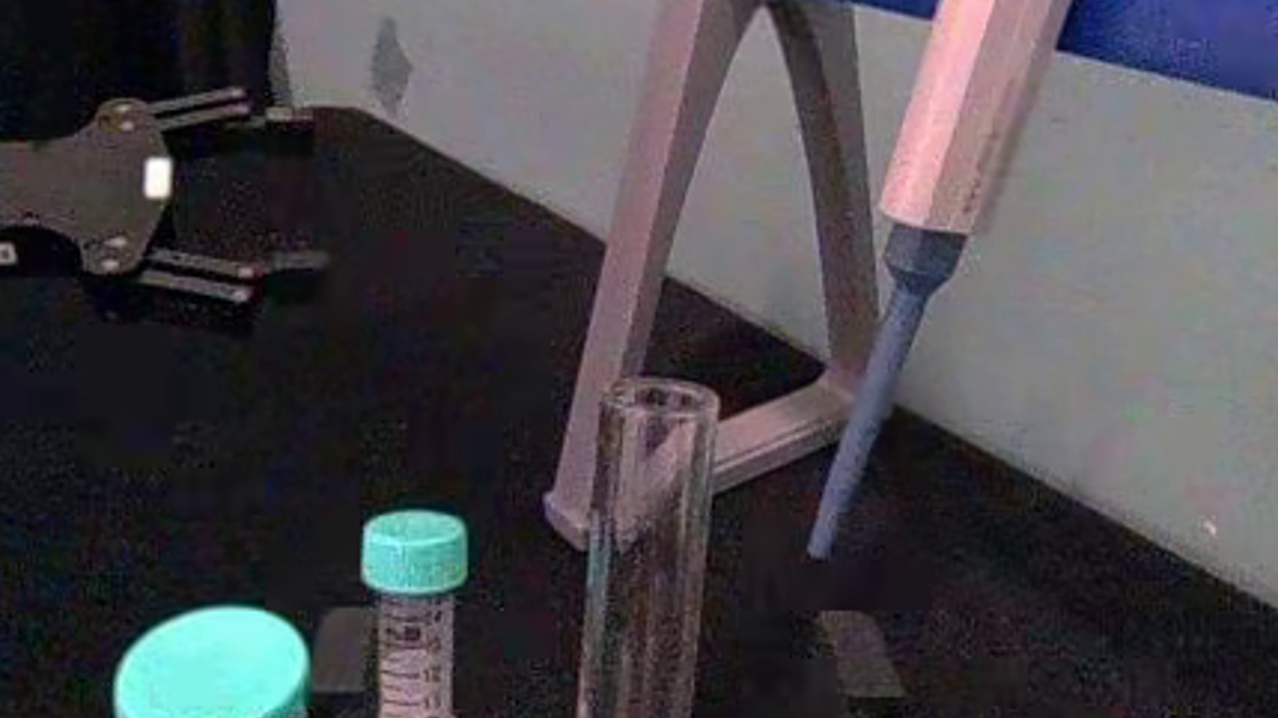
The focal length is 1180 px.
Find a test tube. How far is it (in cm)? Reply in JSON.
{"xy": [639, 612], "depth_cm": 17.5}
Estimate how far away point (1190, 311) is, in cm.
39.8
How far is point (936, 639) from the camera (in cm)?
38.7
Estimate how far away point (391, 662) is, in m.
0.244
